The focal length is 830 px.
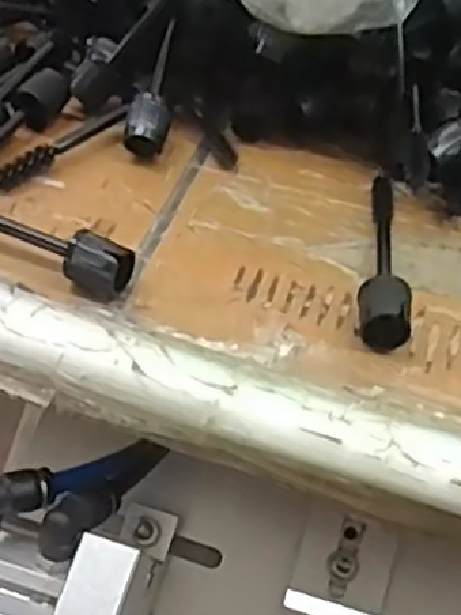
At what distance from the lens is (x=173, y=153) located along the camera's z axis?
34.1 centimetres

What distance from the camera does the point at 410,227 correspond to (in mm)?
318

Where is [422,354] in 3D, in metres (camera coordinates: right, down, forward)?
(0.063, 0.016, 0.272)

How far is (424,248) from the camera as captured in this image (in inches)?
12.24

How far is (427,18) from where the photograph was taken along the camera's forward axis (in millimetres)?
355

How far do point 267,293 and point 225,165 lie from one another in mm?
74

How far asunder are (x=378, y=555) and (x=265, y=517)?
1.85 inches

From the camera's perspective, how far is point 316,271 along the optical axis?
297 mm

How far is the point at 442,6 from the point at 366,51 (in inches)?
2.14

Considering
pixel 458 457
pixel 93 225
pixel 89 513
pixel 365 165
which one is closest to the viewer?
pixel 458 457

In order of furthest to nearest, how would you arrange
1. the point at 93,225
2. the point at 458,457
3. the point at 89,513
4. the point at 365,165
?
the point at 365,165, the point at 93,225, the point at 89,513, the point at 458,457

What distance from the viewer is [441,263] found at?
12.04 inches

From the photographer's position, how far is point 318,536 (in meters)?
0.320

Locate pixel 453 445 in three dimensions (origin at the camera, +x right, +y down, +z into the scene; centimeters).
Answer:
(6.3, 3.9, 22.9)

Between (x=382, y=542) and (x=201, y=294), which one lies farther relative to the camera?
(x=382, y=542)

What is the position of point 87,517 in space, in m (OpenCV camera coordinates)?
(-0.047, 0.069, 0.269)

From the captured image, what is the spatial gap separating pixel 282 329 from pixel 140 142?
0.343 ft

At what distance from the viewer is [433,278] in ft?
0.981

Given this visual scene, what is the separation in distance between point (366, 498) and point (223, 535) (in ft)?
0.353

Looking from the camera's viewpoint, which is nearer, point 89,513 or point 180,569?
point 89,513

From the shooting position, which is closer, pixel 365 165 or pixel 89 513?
pixel 89 513

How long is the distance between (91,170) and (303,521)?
0.161 meters

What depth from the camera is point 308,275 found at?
0.968ft
